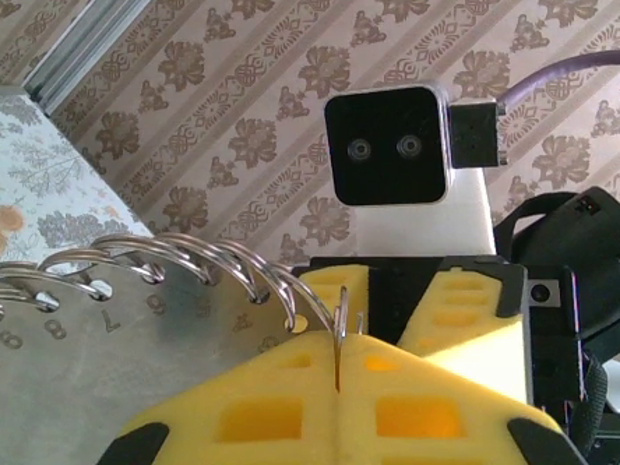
Left or right: which way must the jaws travel to line up with the grey numbered plate located at (x=91, y=376)? Format: JSON
Answer: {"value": "left"}
Report the distance the grey numbered plate located at (x=91, y=376) lies ahead of the fingertips along the gripper's heading. Report lengths in cm. Format: JSON
Answer: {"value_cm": 1.3}
How far should the fingers shift up or down, in the wrist frame, to be in line with the grey numbered plate located at (x=91, y=376), in cm? Format: JSON Positive means down.
Answer: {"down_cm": 1.8}
